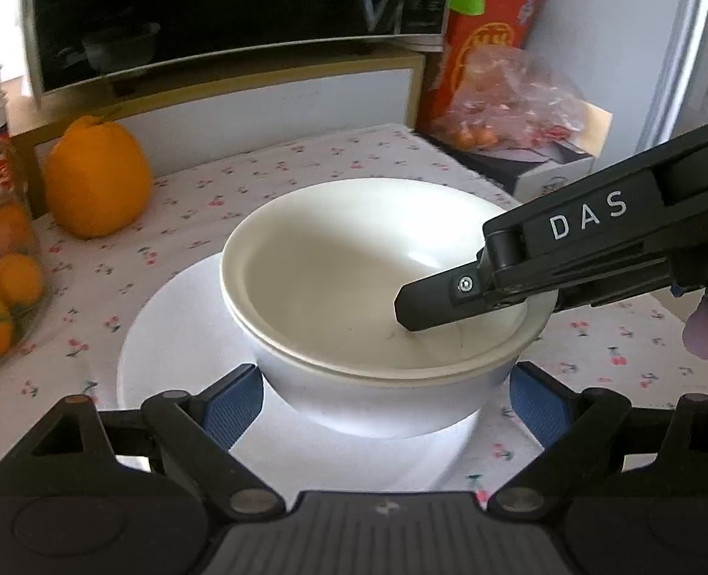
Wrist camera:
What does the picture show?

A black gripper is at a cream bowl above a white plate on a patterned tablecloth, with orange fruit and a plastic bag in the background.

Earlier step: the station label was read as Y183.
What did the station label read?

The station label read Y183.

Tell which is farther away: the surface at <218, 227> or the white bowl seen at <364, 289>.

The surface at <218, 227>

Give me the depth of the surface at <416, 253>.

7.3 inches

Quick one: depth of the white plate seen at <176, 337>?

9.0 inches

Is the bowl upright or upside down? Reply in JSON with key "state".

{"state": "upright"}

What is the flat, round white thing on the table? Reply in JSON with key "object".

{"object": "plate"}

